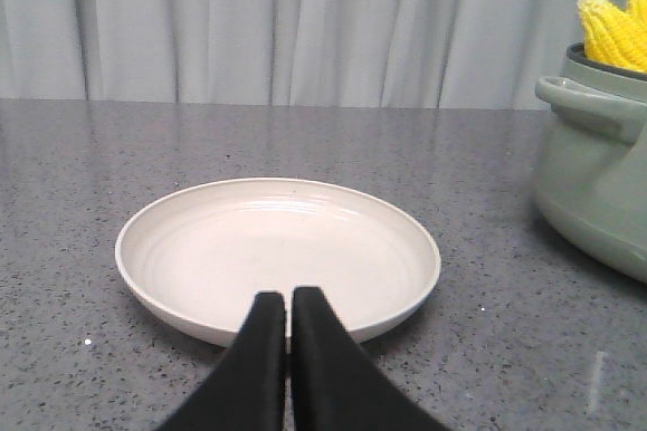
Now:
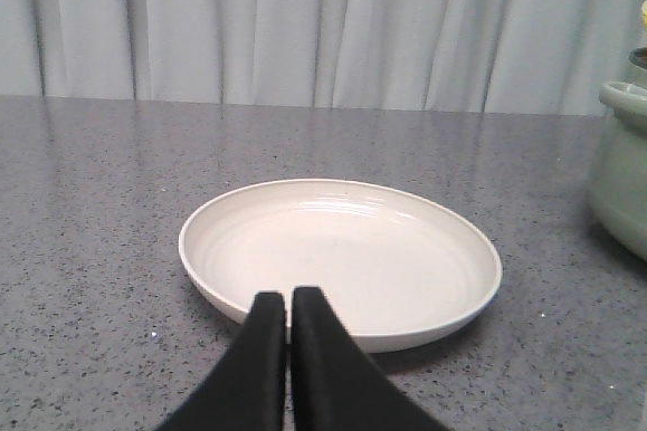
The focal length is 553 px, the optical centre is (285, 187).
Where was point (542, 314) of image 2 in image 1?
[482, 308]
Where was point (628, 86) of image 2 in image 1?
[564, 81]
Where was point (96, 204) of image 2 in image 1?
[38, 209]
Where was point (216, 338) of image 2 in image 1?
[152, 344]
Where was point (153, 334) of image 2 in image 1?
[87, 342]
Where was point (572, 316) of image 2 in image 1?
[511, 309]
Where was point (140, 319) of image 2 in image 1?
[74, 327]
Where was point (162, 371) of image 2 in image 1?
[94, 379]
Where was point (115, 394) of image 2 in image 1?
[42, 406]
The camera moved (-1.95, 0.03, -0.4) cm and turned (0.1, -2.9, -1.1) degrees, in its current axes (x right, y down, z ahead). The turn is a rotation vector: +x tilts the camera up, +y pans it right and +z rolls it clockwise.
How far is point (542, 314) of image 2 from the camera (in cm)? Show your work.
Same point in image 1: (482, 308)
Lens distortion: small
With the camera's turn undone = (482, 308) rotated by (-0.1, 2.9, 1.1) degrees = (512, 315)
Parallax in x = 512 - 542 = -30 px
Pixels from centre = 512 - 285 = 227 px
Depth = (focal length * move right - pixels from centre * move ahead) / parallax = (553 * (-1.95) - 227 * (-0.4)) / (-30) = (-1078.35 - (-90.8)) / (-30) = -987.55 / (-30) = 32.9 cm
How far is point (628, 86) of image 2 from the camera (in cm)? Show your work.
Same point in image 1: (564, 81)
Lens distortion: small
With the camera's turn undone = (564, 81) rotated by (-0.1, 2.9, 1.1) degrees = (602, 85)
Parallax in x = 602 - 628 = -26 px
Pixels from centre = 602 - 285 = 317 px
Depth = (focal length * move right - pixels from centre * move ahead) / parallax = (553 * (-1.95) - 317 * (-0.4)) / (-26) = (-1078.35 - (-126.8)) / (-26) = -951.55 / (-26) = 36.6 cm
